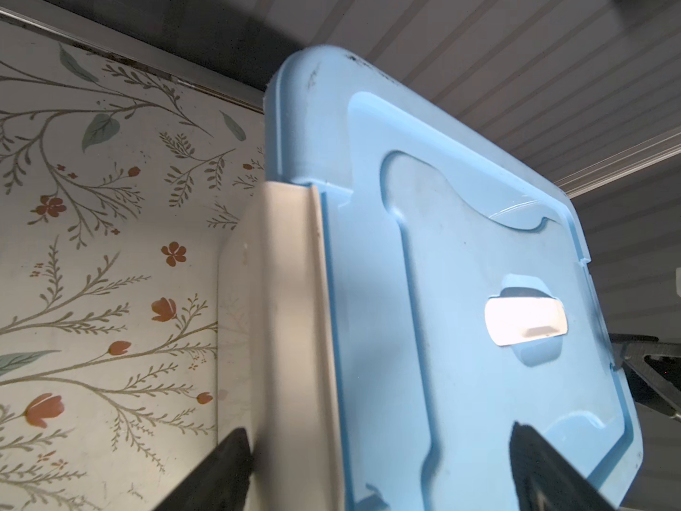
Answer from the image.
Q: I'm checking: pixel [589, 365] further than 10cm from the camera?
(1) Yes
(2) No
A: 1
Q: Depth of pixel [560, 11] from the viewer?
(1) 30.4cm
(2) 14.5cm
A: 1
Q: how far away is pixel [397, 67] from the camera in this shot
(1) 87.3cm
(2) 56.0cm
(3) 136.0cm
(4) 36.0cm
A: 4
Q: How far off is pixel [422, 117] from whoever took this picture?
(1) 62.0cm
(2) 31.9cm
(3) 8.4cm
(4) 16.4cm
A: 4
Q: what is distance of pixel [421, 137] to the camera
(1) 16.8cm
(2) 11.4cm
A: 1
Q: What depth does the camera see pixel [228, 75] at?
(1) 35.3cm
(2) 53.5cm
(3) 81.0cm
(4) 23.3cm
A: 1
